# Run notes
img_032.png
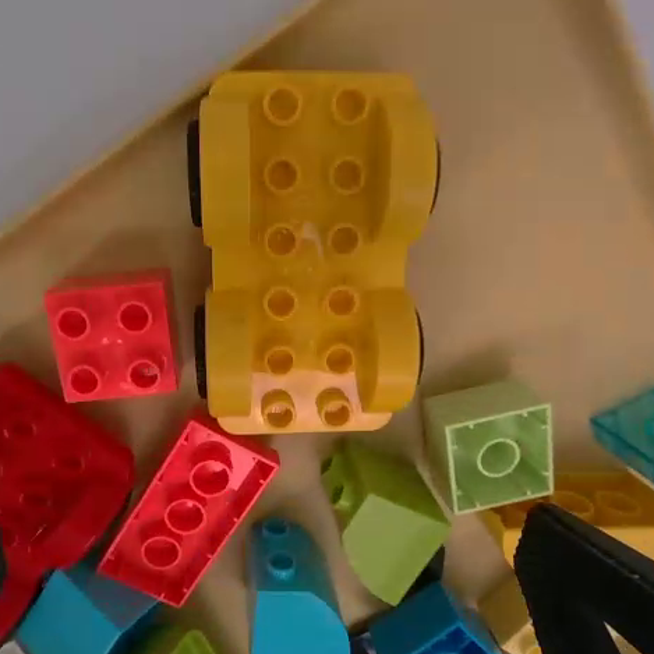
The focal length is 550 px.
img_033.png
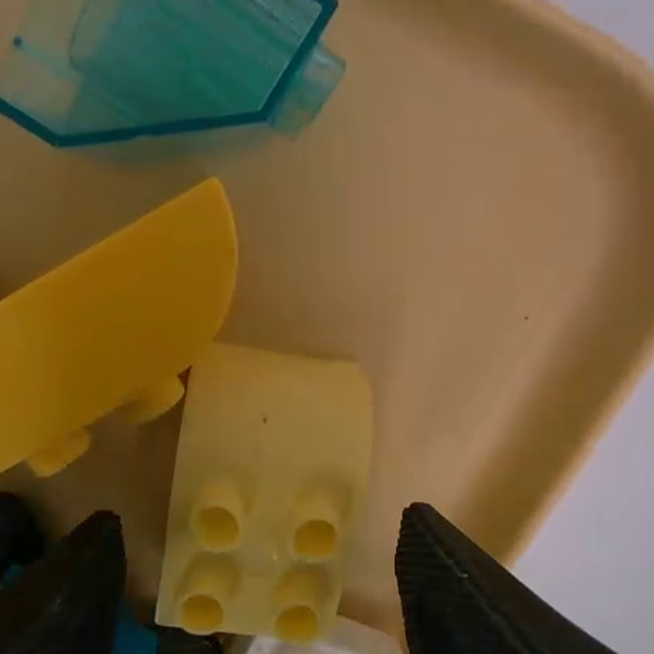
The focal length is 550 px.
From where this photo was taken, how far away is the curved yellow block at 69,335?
About 72 millimetres

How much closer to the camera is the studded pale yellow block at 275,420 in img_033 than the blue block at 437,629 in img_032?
90 millimetres

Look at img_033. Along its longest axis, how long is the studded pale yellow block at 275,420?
About 50 millimetres

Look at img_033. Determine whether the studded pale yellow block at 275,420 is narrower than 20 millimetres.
No

